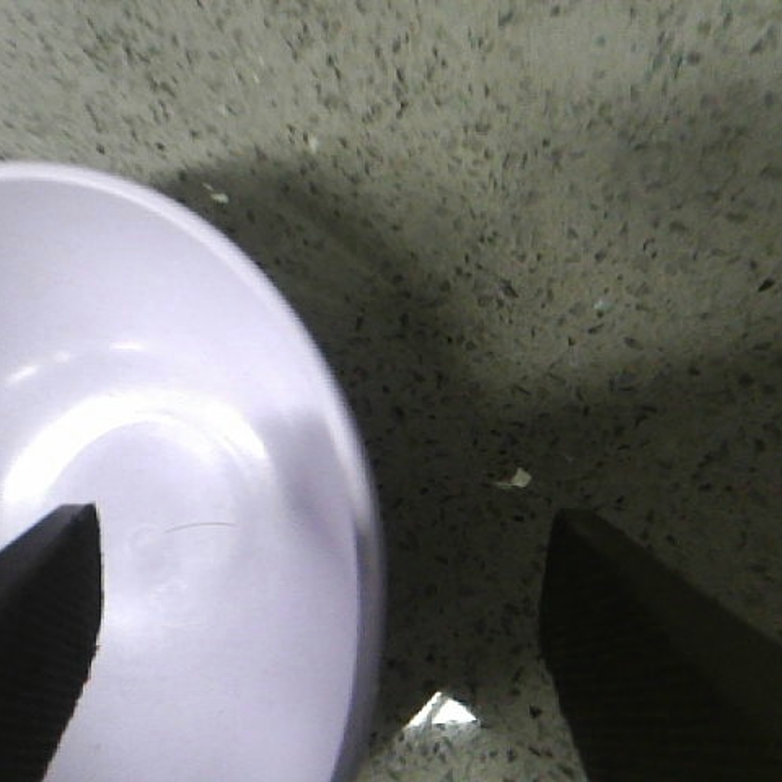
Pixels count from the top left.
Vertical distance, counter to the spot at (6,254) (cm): 3.9
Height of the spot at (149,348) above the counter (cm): 2.0
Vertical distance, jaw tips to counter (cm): 3.8
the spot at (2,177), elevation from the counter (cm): 5.3
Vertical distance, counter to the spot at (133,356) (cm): 1.8
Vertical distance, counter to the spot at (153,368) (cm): 1.6
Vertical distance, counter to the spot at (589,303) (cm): 0.0
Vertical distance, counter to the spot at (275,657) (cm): 1.5
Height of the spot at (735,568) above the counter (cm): 0.0
